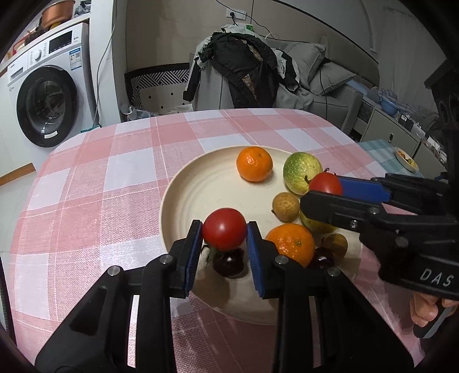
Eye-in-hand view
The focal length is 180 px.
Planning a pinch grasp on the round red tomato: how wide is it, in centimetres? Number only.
2.8
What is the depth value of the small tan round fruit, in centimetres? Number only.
15.7
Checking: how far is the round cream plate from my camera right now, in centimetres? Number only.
18.8
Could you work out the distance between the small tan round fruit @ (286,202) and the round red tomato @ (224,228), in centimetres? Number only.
7.7
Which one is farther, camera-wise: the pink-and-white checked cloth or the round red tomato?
pink-and-white checked cloth
